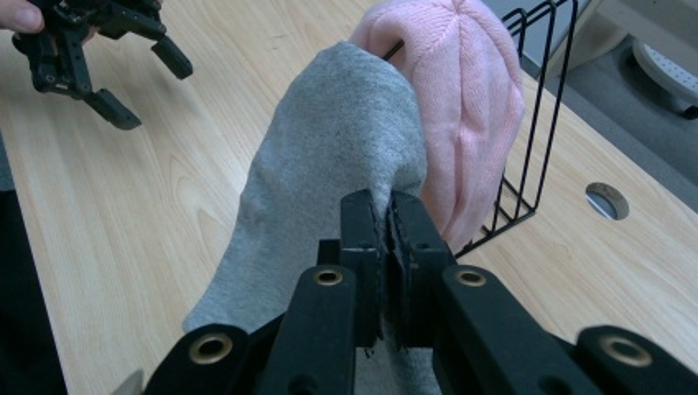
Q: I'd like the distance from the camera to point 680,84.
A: 55.3 inches.
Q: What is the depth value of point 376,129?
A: 4.8 inches.
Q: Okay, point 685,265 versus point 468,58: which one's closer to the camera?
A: Point 468,58.
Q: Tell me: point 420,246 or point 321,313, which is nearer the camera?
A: Point 321,313.
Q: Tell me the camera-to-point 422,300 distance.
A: 3.1 inches.
